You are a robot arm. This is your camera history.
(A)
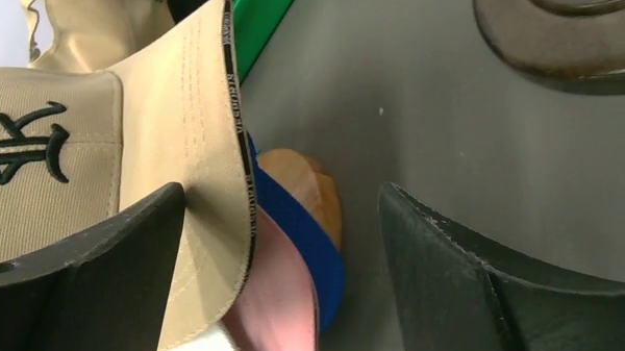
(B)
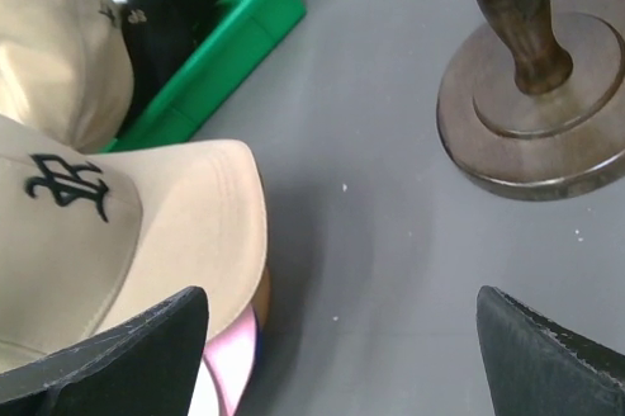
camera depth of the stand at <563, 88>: 295 millimeters
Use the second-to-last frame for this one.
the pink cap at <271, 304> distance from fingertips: 53 millimeters
